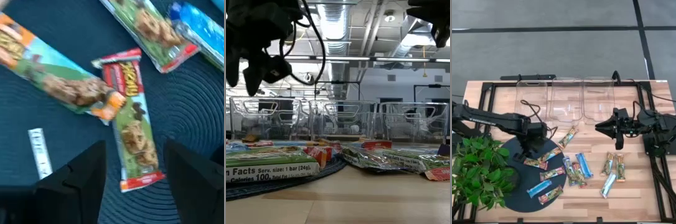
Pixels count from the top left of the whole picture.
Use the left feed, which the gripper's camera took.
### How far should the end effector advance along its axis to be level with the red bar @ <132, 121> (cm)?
6.7 centimeters

